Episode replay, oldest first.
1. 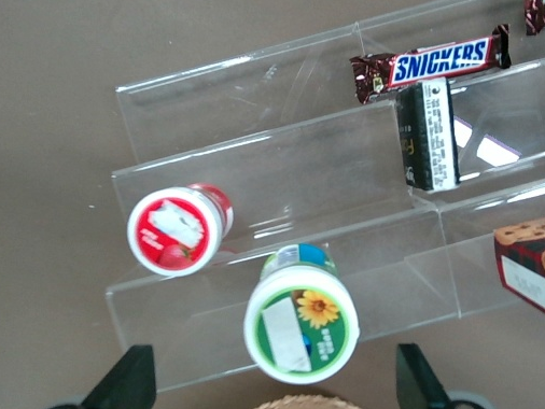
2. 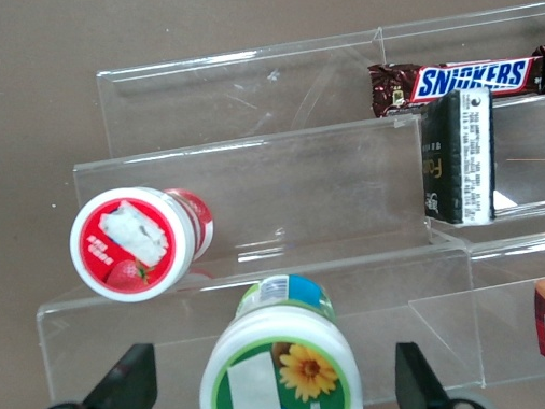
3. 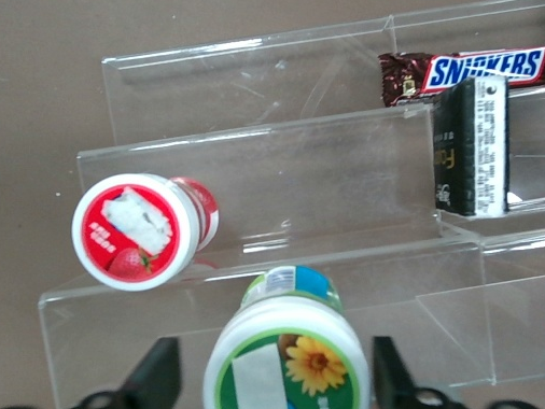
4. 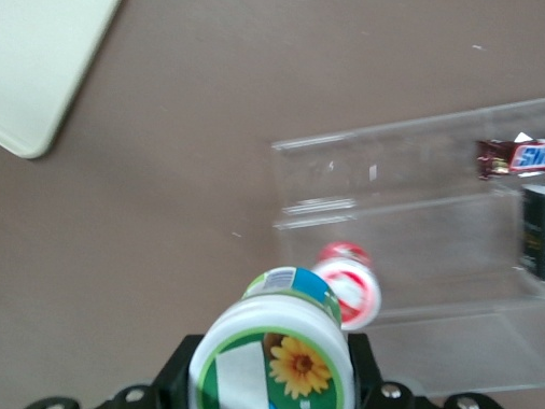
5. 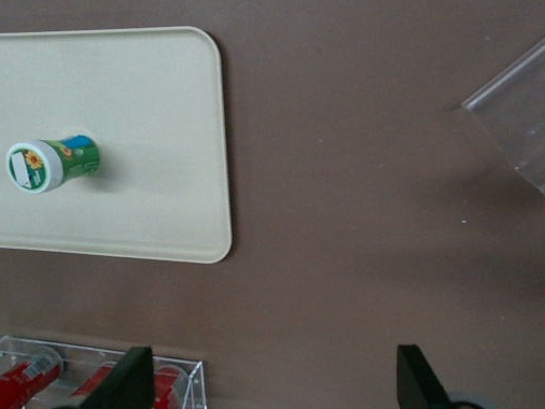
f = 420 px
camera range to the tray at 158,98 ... 18.7 inches
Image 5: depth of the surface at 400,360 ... 5.0 inches
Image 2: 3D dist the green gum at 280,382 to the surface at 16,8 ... 15.6 inches
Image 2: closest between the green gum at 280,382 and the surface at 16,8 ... the green gum at 280,382
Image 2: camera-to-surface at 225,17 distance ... 14.3 inches
